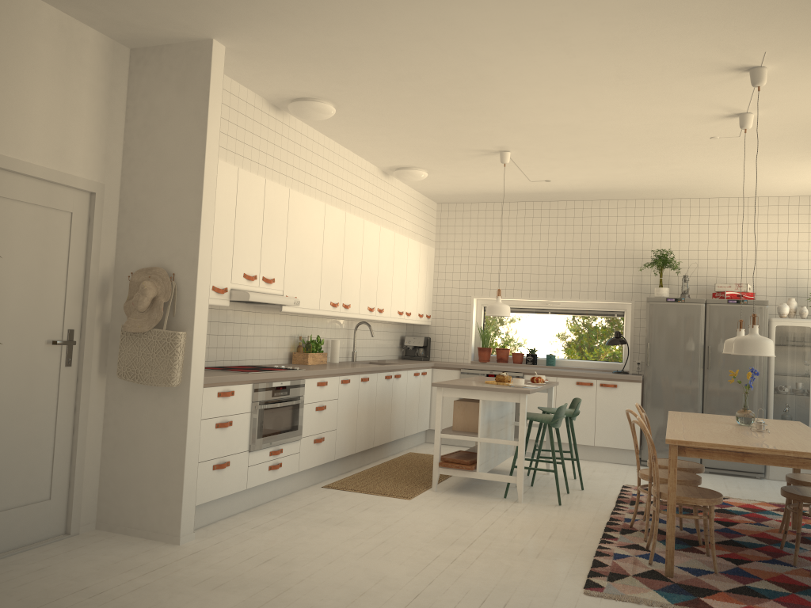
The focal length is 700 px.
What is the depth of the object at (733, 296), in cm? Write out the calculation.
Edge pixels: (712, 294), (754, 296)
Actual size ≈ 43.4 cm
Apparent size = √((754 - 712)² + (296 - 294)²) = 42 px
Depth = focal length · actual size / apparent size = 700 · 43.4 / 42 = 723.3 cm
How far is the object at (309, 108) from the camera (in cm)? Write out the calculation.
Edge pixels: (288, 109), (336, 109)
Actual size ≈ 35.2 cm
Apparent size = 336 - 288 = 48 px
Depth = focal length · actual size / apparent size = 700 · 35.2 / 48 = 513.3 cm
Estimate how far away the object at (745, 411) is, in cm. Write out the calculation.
Edge pixels: (750, 367), (750, 425)
Actual size ≈ 37.8 cm
Apparent size = 425 - 367 = 58 px
Depth = focal length · actual size / apparent size = 700 · 37.8 / 58 = 456.2 cm
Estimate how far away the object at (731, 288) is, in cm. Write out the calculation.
Edge pixels: (715, 287), (752, 287)
Actual size ≈ 38.6 cm
Apparent size = 752 - 715 = 37 px
Depth = focal length · actual size / apparent size = 700 · 38.6 / 37 = 730.3 cm
